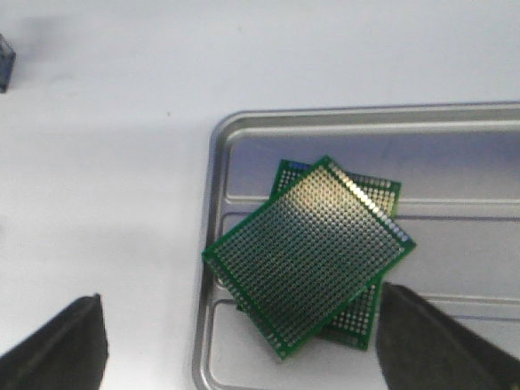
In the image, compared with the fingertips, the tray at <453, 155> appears higher.
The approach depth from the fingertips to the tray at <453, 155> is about 12 centimetres.
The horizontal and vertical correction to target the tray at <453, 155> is 11 centimetres right and 2 centimetres up.
